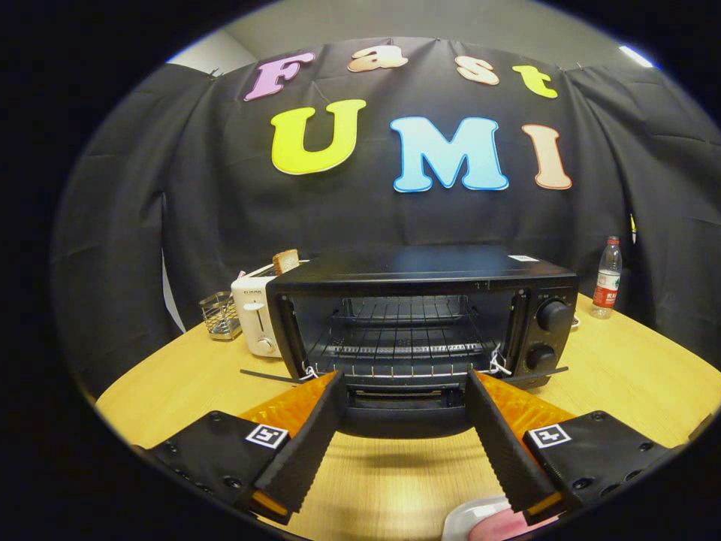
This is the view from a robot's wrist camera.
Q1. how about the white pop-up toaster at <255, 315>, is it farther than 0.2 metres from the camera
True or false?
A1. true

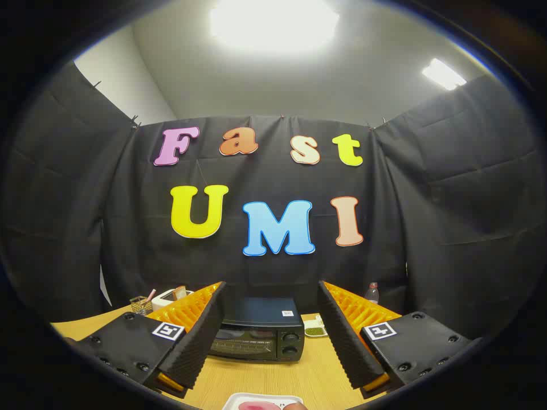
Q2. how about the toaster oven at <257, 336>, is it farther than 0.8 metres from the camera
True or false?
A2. false

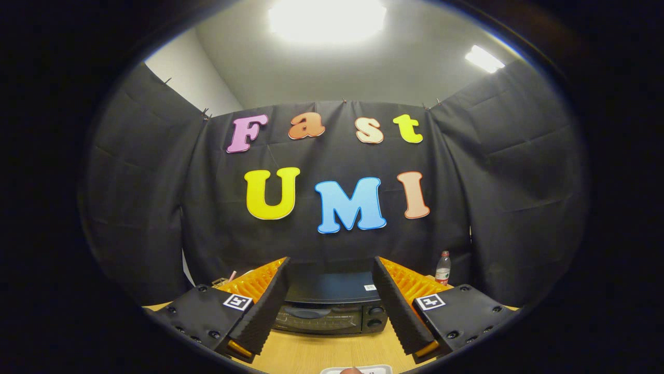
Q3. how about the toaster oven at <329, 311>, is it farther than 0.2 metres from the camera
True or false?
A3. true

